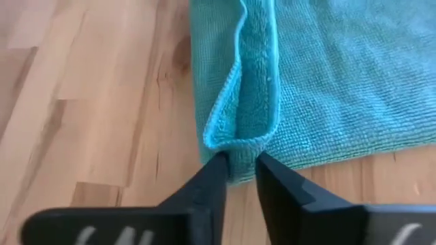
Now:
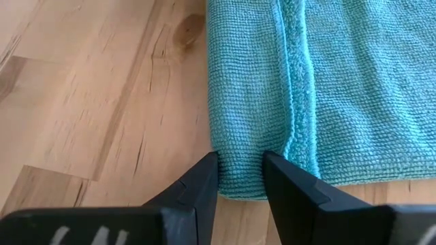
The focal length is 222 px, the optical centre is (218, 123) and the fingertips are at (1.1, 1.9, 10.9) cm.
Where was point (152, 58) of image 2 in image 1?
[158, 82]
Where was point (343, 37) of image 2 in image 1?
[311, 32]
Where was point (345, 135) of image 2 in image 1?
[316, 121]
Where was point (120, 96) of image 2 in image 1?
[138, 117]
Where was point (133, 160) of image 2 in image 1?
[153, 167]
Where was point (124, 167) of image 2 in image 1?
[147, 174]
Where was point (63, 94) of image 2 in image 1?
[96, 123]
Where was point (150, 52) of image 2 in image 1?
[155, 77]
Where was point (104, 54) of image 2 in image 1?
[121, 85]
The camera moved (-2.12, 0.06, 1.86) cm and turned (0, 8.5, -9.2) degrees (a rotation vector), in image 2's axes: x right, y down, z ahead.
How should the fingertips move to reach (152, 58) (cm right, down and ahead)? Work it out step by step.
Same point in image 1: (158, 82)
Lens distortion: small
With the camera's turn undone = (158, 82) rotated by (0, -8.5, 9.2) degrees = (129, 68)
Disparity in x = 129 - 152 = -23 px
Pixels from centre = 129 - 218 = -89 px
Depth = (focal length * move right - pixels from centre * move ahead) / disparity = (222 * (-2.12) - (-89) * 1.86) / (-23) = (-470.64 - (-165.54)) / (-23) = -305.1 / (-23) = 13.3 cm
Right of the camera = (x - centre x) * depth / focal length = (152 - 218) * 13.3 / 222 = -4.0 cm
Down from the camera = (y - centre y) * depth / focal length = (58 - 123) * 13.3 / 222 = -3.9 cm
Offset = (right, down, depth) - fingertips = (-4.0, -3.9, 13.3) - (1.1, 1.9, 10.9) = (-5.1, -5.8, 2.4) cm
If I closed now, would that point be between the fingertips? no
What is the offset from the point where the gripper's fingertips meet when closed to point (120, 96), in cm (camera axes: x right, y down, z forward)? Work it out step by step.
Same point in image 1: (138, 117)
Lens distortion: small
With the camera's turn undone = (138, 117) rotated by (0, -8.5, 9.2) degrees = (101, 100)
Disparity in x = 101 - 120 = -19 px
Pixels from centre = 101 - 218 = -117 px
Depth = (focal length * move right - pixels from centre * move ahead) / disparity = (222 * (-2.12) - (-117) * 1.86) / (-19) = (-470.64 - (-217.62)) / (-19) = -253.02 / (-19) = 13.3 cm
Right of the camera = (x - centre x) * depth / focal length = (120 - 218) * 13.3 / 222 = -5.9 cm
Down from the camera = (y - centre y) * depth / focal length = (96 - 123) * 13.3 / 222 = -1.6 cm
Offset = (right, down, depth) - fingertips = (-5.9, -1.6, 13.3) - (1.1, 1.9, 10.9) = (-7.0, -3.5, 2.4) cm
If I closed now, would that point be between the fingertips? no
